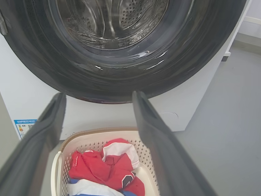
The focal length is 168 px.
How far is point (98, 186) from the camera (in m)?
0.374
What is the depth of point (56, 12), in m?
0.361
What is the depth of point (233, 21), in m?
0.350
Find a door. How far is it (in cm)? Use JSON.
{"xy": [32, 52], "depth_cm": 35.3}
